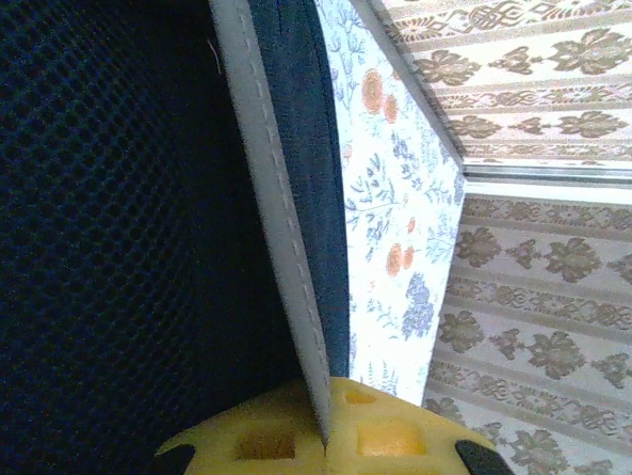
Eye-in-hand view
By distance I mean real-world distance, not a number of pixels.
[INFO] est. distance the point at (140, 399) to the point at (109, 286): 20 mm
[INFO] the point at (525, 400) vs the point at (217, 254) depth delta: 510 mm
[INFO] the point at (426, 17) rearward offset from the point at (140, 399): 314 mm
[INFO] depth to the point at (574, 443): 554 mm
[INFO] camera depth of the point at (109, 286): 67 mm
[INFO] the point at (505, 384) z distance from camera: 615 mm
